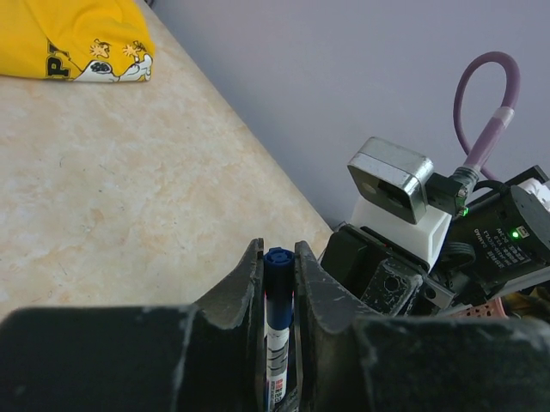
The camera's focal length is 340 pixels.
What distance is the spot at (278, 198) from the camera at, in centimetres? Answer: 70.5cm
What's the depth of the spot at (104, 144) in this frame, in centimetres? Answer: 48.5cm
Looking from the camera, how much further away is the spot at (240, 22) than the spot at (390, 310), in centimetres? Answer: 56.3cm
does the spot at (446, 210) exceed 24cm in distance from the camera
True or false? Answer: false
